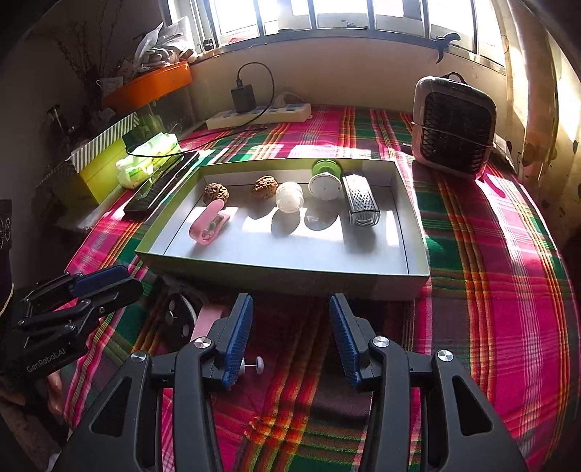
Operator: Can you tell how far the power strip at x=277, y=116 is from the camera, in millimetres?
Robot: 422
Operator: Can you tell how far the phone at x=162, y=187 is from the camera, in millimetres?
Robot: 302
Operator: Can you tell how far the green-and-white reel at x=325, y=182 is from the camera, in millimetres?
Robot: 215
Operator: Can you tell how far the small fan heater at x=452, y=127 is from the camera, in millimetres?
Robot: 194
